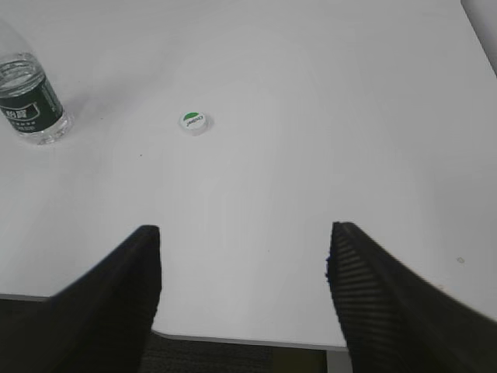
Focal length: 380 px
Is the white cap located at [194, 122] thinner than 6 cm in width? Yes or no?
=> Yes
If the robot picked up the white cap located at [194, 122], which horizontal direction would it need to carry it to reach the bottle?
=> Left
